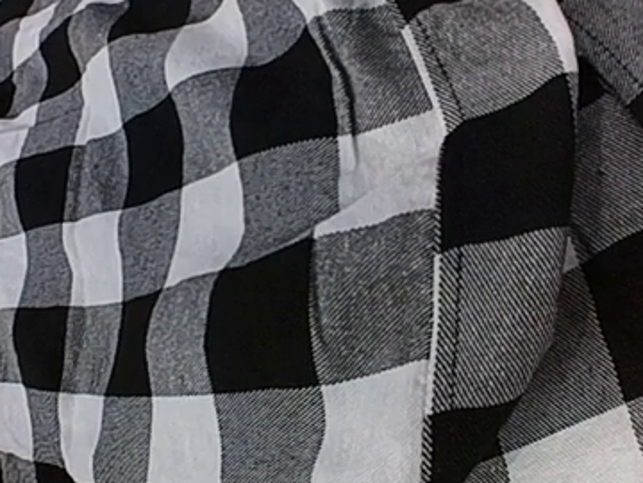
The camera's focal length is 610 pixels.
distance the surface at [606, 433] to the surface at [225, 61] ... 7 inches
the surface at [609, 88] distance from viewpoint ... 6 inches
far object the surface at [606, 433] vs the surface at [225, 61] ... The surface at [225, 61]
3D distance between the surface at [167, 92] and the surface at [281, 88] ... 3 inches
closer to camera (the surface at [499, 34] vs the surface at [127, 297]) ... The surface at [499, 34]
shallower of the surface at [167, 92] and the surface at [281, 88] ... The surface at [281, 88]
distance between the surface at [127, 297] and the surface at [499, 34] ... 7 inches
